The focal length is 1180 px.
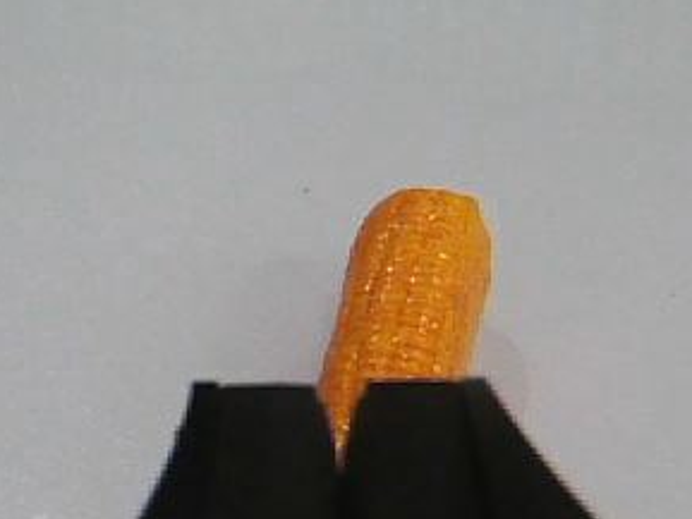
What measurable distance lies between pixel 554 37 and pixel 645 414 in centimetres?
25.9

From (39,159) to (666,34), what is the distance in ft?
0.997

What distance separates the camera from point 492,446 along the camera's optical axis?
10.4 centimetres

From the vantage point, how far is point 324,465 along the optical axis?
10.3cm

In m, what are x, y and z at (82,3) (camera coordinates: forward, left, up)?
(0.599, 0.136, 0.132)

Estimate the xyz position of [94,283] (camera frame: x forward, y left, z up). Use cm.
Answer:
(40.8, 8.7, -0.8)

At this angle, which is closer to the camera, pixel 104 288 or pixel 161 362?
pixel 161 362

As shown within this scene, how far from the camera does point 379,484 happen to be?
101 millimetres

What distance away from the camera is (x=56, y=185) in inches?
18.03

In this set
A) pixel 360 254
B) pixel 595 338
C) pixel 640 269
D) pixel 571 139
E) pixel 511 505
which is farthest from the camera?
pixel 571 139

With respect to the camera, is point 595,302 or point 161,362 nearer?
point 161,362

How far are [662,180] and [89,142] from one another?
0.232 meters

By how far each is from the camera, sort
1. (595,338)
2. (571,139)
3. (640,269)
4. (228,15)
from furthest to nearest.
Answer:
(228,15) > (571,139) > (640,269) > (595,338)

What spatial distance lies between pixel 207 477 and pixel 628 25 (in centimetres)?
52.0

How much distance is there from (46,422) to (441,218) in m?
0.133

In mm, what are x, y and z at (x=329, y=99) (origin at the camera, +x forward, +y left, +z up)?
(517, 7, 71)

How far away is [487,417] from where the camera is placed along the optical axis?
11.0 cm

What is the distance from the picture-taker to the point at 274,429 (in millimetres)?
109

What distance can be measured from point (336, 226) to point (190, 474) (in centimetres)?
33.8

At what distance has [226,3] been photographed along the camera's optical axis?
600 mm

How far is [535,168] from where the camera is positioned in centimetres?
47.0

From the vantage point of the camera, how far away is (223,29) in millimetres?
573

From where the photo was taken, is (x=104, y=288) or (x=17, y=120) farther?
(x=17, y=120)
